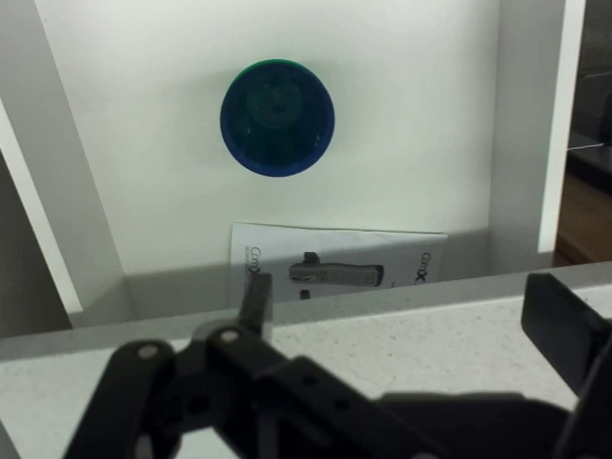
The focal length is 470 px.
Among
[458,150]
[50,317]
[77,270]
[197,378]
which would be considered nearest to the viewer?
[197,378]

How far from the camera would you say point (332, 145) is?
42.6 cm

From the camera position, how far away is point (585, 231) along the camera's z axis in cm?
42.9

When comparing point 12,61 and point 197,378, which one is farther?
point 12,61

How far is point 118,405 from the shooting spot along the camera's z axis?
0.298 ft

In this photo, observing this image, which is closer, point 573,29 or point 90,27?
point 573,29

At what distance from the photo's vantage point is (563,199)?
49.3 centimetres

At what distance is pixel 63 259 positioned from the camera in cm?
36.0

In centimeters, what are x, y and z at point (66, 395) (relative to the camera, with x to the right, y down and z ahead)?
(-16.5, 11.5, 32.2)

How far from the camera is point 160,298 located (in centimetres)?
48.3

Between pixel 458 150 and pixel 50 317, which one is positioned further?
pixel 50 317

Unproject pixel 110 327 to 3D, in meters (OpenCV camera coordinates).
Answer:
(-0.138, 0.069, 0.331)

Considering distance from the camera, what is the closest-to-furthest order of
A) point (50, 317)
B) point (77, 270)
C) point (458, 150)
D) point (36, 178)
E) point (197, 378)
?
1. point (197, 378)
2. point (36, 178)
3. point (77, 270)
4. point (458, 150)
5. point (50, 317)

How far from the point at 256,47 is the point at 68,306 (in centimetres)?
26.0

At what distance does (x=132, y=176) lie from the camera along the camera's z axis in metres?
0.433

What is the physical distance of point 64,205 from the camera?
372 millimetres

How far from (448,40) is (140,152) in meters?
0.284

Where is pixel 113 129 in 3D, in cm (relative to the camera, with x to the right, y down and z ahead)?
(-17.0, -8.9, 41.4)

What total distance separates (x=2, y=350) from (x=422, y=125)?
1.224 ft

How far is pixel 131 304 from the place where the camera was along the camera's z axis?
1.569 ft

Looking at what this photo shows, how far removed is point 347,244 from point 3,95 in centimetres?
30.3

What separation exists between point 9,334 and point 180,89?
295 millimetres

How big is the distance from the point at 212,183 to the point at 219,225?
0.138 feet
